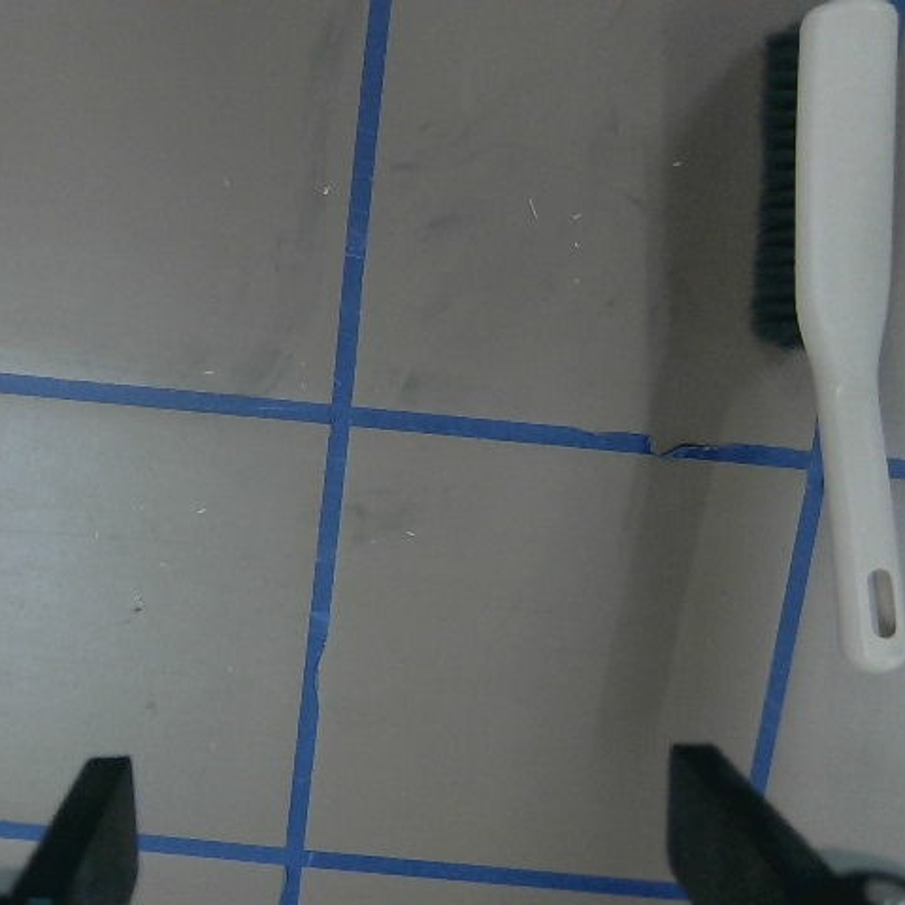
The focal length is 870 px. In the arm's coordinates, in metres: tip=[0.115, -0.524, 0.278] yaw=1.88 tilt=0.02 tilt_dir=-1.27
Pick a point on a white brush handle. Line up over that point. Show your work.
White brush handle: at (847, 36)
Where the gripper would land: (364, 516)
Gap right in the image ≈ 0.198 m
Gap up in the image ≈ 0.208 m
Image right, in the arm's axes = (cos(yaw), sin(yaw)) = (cos(1.88), sin(1.88)) = (-0.304, 0.953)
Image up, in the arm's axes = (-sin(yaw), cos(yaw)) = (-0.953, -0.304)
Move = gap right × image right + gap up × image up = 0.198 × (-0.304, 0.953) + 0.208 × (-0.953, -0.304) = (-0.258, 0.125) m
Goal = tip + move = (0.115, -0.524) + (-0.258, 0.125) = (-0.143, -0.399) m
Length of the move = √((-0.258)² + 0.125²) = 0.287 m
Lined up to begin with (within 0.02 m)? 0.287 ≥ 0.02, so no
